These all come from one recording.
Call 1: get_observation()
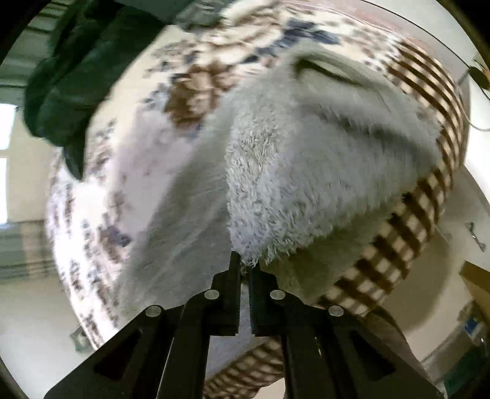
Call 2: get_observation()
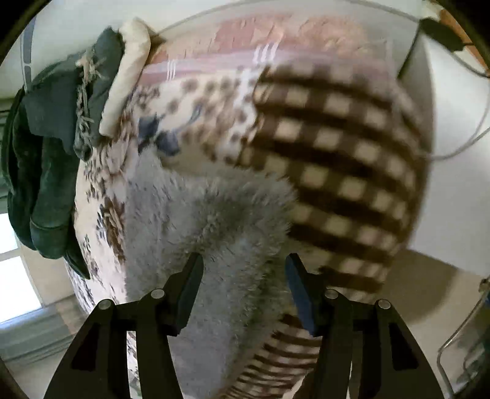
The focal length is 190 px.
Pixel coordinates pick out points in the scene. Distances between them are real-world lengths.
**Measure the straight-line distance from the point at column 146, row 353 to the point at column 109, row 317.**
30 mm

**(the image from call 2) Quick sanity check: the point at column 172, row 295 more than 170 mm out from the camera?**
nope

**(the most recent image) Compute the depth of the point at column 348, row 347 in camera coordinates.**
40 mm

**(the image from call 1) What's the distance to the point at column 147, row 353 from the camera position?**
39 mm

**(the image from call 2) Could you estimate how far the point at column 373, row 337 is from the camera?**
48 mm

